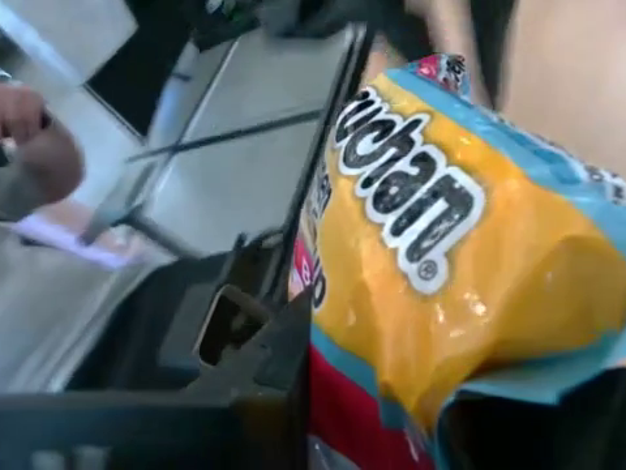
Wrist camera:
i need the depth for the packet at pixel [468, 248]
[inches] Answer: I'd say 2.3 in.
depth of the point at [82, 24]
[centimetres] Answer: 237.6 cm, roughly.
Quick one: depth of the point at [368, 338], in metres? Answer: About 0.064 m.
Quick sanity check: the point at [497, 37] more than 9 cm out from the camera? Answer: yep
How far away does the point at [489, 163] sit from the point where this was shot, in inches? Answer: Looks like 2.5 in.
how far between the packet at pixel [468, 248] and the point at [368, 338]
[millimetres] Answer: Roughly 20 mm in a straight line.
